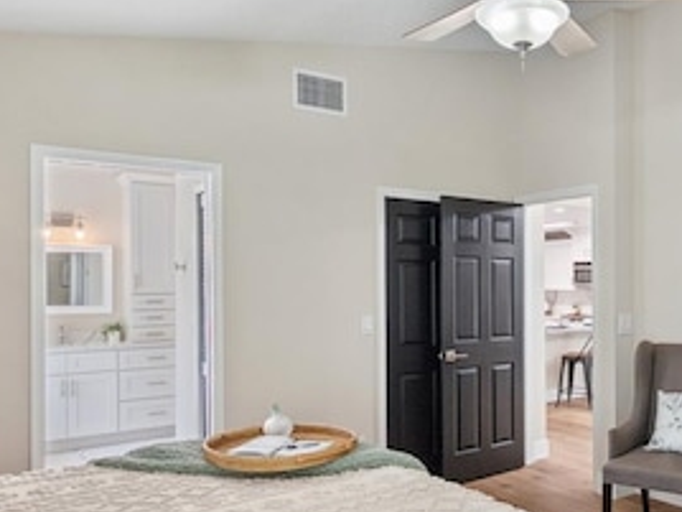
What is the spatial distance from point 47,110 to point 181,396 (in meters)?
3.28

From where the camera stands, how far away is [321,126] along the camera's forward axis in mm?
4473

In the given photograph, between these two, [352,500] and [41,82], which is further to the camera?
[41,82]

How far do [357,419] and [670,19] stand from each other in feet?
10.5

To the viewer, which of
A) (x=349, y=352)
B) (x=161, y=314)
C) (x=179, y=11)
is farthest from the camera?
(x=161, y=314)

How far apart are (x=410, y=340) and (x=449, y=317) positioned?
1.00 feet

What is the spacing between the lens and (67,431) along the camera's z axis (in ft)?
20.6

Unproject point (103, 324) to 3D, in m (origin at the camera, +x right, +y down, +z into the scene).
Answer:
(-1.97, 0.62, 6.84)

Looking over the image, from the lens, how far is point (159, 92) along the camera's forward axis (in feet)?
13.6

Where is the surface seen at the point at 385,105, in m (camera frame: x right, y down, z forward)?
(0.34, -0.99, 4.62)

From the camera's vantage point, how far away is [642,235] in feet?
13.3

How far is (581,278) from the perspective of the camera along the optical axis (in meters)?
9.06

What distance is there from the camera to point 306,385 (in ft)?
14.2

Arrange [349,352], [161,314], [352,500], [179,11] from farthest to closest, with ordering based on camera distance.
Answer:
[161,314], [349,352], [179,11], [352,500]

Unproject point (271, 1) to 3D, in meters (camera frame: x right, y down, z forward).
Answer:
(-0.29, -1.26, 3.66)

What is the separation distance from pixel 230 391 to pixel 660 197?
2807mm

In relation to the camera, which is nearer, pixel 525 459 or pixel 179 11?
pixel 179 11

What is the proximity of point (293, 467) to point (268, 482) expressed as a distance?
93mm

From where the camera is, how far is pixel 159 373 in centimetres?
660

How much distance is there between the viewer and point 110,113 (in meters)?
4.03

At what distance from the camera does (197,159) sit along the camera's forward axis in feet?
13.7

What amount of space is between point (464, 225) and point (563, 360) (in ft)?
12.2

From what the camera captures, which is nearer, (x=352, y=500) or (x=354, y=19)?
(x=352, y=500)
